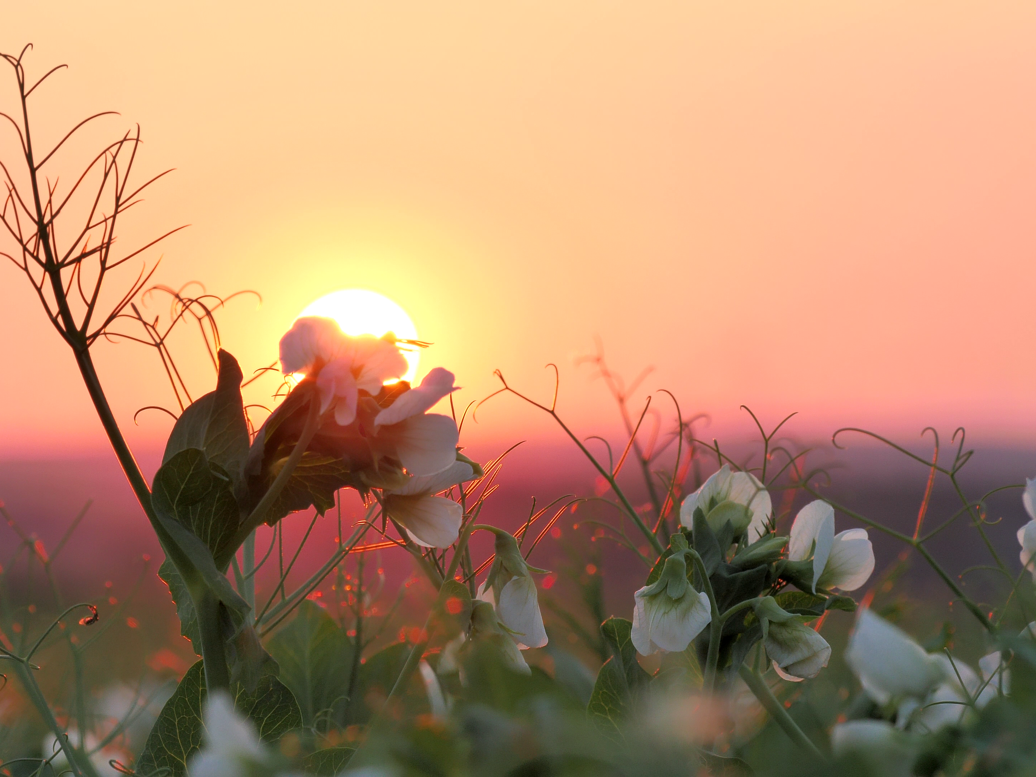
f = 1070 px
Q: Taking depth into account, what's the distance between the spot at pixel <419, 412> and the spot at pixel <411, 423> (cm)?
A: 0.5 cm
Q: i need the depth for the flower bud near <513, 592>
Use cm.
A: 26.4 cm
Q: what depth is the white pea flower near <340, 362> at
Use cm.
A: 24.3 cm
